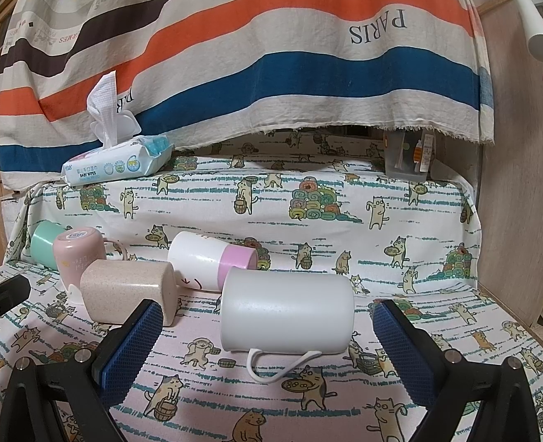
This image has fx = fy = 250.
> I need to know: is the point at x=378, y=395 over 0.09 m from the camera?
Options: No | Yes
Yes
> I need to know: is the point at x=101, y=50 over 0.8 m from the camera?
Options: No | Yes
No
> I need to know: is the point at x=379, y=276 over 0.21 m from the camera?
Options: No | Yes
Yes
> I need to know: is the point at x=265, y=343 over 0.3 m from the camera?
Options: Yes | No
No
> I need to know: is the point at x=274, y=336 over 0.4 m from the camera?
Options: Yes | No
No
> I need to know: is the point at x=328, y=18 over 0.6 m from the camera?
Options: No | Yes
No
